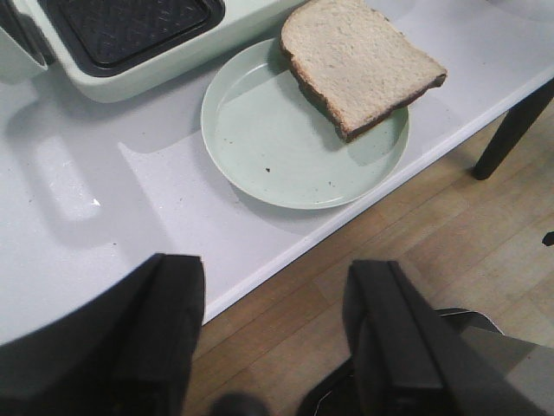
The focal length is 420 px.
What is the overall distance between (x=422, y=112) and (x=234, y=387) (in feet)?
2.787

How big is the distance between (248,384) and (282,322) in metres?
0.161

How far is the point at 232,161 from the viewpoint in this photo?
37.4 cm

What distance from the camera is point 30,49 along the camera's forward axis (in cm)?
30.1

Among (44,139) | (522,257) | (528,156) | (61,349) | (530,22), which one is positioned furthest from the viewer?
(528,156)

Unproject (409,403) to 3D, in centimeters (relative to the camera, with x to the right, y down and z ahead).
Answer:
(2.2, 3.7, 7.3)

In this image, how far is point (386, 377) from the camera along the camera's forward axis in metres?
0.076

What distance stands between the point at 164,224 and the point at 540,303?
109.8 centimetres

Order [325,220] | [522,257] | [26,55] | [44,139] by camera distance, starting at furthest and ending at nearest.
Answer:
[522,257] > [44,139] > [325,220] > [26,55]

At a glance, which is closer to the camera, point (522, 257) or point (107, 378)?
point (107, 378)

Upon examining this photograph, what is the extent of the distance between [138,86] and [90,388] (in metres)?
0.334

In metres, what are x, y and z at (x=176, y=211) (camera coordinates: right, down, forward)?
(-0.086, 0.020, 0.361)

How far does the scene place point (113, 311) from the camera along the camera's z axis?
0.083 meters

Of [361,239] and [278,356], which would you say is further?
[361,239]

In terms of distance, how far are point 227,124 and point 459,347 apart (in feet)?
1.093

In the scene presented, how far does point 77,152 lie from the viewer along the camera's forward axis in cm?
38.5

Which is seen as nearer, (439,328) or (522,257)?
(439,328)

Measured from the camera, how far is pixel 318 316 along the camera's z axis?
1083mm

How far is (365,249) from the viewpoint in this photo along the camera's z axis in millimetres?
1160

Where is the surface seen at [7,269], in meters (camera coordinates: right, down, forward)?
(-0.214, 0.064, 0.339)

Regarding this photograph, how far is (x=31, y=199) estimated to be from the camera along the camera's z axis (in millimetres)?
365

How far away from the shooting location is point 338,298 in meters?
1.102

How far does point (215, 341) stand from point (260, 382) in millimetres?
145
